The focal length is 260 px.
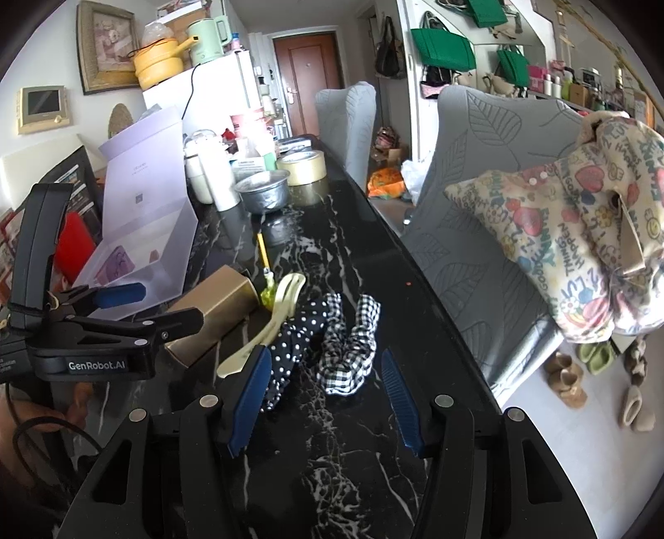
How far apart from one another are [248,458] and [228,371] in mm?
66

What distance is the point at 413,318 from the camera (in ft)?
0.714

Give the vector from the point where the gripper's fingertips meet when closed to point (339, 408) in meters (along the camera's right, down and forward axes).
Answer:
(0.008, 0.053, 0.039)

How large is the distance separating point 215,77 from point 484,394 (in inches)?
48.81

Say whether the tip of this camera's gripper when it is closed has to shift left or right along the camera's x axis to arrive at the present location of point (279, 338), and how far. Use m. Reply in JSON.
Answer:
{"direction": "left", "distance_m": 0.036}

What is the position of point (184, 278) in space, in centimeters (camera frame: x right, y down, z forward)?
(-19.5, -0.6, 31.2)

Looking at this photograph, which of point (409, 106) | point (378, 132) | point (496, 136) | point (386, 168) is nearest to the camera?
point (496, 136)

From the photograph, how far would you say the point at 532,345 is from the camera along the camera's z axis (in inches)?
9.23

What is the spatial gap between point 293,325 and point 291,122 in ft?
12.952

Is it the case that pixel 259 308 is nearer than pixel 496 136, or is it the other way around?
pixel 259 308

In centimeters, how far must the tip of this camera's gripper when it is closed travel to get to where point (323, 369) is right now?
3.9

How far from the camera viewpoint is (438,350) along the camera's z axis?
0.190 metres

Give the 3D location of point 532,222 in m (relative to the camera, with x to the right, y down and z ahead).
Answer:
(0.205, -0.061, 0.188)

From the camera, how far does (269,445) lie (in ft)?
0.499

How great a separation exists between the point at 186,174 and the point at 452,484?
58.4cm

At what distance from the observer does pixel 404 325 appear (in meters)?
0.213

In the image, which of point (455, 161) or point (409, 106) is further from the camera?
point (409, 106)

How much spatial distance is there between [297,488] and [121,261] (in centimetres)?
41.8

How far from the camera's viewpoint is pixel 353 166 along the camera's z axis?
23.25 inches

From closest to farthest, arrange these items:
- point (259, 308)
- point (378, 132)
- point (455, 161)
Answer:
point (259, 308) → point (455, 161) → point (378, 132)

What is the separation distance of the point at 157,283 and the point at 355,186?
36.7 cm

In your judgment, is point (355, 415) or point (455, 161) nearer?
point (355, 415)

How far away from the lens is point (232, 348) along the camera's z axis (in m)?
0.220

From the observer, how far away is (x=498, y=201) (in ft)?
0.729

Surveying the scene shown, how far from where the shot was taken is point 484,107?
302mm

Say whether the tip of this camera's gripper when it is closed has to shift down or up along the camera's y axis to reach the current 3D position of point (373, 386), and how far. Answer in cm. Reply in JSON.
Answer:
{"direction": "down", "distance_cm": 4.0}

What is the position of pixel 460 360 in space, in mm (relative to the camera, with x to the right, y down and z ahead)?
(108, 62, 179)
